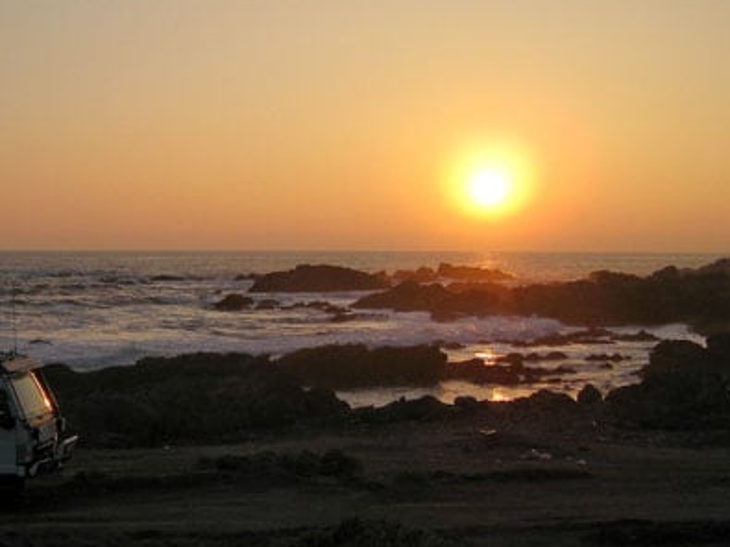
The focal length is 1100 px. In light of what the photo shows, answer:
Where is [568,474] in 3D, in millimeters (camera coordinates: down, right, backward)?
(2913, 2920, -16338)

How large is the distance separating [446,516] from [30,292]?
6867 centimetres

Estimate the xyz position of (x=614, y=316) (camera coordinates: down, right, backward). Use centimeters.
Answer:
(243, 1373, -6304)

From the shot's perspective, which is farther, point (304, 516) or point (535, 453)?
point (535, 453)

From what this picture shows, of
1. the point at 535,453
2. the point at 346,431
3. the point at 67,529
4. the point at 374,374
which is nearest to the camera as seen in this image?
the point at 67,529

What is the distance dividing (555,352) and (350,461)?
27645 millimetres

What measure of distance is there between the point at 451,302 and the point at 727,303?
1519 cm

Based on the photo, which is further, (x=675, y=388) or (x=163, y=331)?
(x=163, y=331)

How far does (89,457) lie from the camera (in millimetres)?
18189

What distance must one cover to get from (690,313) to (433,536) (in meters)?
54.7

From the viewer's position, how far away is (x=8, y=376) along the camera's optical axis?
523 inches

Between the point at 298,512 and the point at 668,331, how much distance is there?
4510 centimetres

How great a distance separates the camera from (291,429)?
22490mm

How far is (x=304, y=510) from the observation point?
45.8 ft

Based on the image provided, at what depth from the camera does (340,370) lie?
33568 millimetres

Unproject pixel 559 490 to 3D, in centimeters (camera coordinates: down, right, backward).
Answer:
(297, 263, -1537)

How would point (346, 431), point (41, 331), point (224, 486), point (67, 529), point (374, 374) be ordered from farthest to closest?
point (41, 331), point (374, 374), point (346, 431), point (224, 486), point (67, 529)

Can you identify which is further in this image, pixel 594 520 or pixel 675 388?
pixel 675 388

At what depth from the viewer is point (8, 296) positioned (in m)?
73.9

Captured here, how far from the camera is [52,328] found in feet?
167

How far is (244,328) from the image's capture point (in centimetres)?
5436

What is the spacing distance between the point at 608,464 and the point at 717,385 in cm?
888

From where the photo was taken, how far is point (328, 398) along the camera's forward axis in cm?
2451
